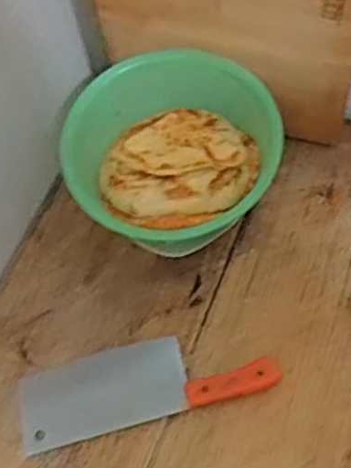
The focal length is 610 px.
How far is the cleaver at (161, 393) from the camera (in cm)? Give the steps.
Opposite edges: (22, 431), (274, 361)
Actual size ≈ 26.8 cm
Size in the image = √((274 − 22)² + (431 − 361)²) = 262 px
Distance from the camera = focal length × actual size ÷ size in the image = 610 × 26.8 ÷ 262 = 62.4 cm
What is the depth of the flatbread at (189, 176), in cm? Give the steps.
Opposite edges: (100, 168), (260, 168)
Actual size ≈ 17.5 cm
Size in the image = 260 − 100 = 160 px
Distance from the camera = focal length × actual size ÷ size in the image = 610 × 17.5 ÷ 160 = 66.7 cm
